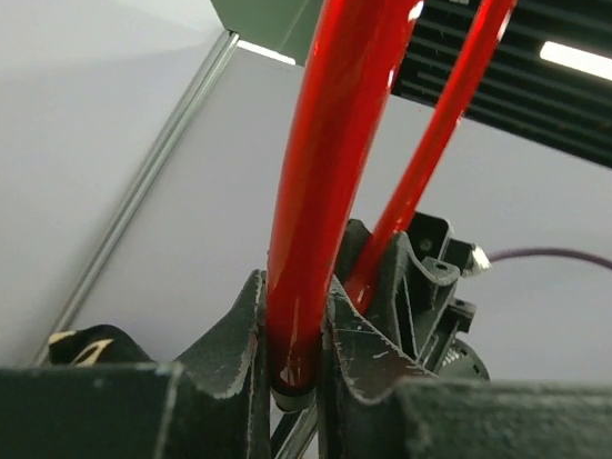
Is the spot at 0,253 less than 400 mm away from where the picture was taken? no
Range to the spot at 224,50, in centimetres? Approximately 100.5 cm.
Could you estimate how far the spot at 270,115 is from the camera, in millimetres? About 955 mm.
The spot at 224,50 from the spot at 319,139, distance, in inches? It's about 39.9 in.
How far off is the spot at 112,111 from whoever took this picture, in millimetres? Somewhere near 825 mm.
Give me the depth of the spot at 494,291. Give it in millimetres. Around 792 mm.
